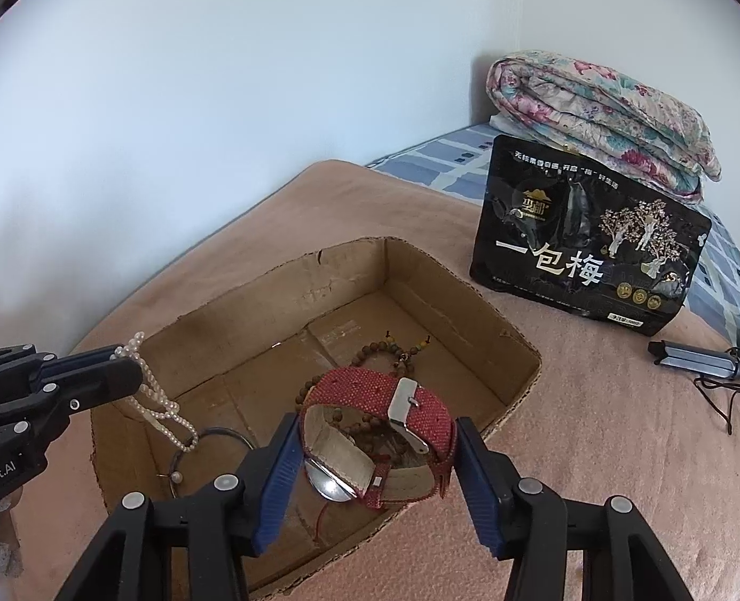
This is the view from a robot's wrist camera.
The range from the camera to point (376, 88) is 52 cm.
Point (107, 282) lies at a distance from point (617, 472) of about 53 cm.
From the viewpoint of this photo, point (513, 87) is 73 cm away.
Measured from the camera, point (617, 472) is 17 cm away.
